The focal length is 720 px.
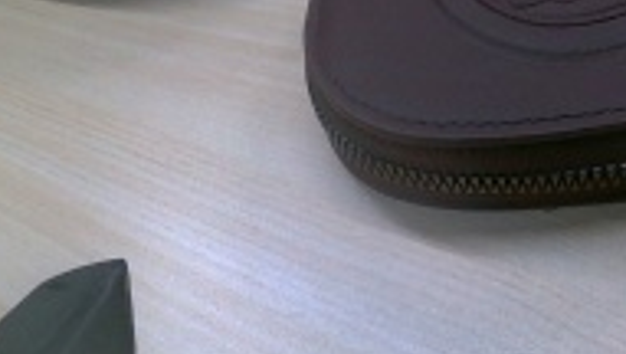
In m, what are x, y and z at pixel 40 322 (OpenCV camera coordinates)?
(-0.029, 0.016, 0.077)

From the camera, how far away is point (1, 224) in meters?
0.191

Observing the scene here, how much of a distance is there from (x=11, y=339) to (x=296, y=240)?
90 mm

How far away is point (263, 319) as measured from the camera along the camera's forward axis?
151mm

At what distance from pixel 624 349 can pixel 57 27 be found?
0.623ft

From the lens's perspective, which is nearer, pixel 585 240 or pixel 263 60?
pixel 585 240

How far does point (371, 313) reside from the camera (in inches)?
5.67

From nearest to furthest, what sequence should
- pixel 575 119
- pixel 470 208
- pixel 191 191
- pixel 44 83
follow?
pixel 575 119
pixel 470 208
pixel 191 191
pixel 44 83

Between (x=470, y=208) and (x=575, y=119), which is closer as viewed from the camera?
(x=575, y=119)

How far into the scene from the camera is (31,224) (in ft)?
0.616

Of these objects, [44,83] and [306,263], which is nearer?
[306,263]

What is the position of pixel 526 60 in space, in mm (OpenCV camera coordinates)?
(40, -21, 134)

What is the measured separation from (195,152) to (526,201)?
0.279 feet

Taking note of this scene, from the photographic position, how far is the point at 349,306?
14.7cm

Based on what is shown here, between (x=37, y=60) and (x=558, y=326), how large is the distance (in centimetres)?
17.3

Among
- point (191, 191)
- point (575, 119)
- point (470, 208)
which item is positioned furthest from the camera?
point (191, 191)

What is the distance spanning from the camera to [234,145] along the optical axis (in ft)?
0.594

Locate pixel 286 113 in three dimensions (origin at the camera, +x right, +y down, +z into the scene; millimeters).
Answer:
(-6, -16, 182)

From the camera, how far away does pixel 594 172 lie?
0.428 ft

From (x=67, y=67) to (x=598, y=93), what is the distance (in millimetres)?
156

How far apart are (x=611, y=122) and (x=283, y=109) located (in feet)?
0.278

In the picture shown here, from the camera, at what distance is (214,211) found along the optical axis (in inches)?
6.75

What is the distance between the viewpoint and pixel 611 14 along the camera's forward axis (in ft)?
0.442
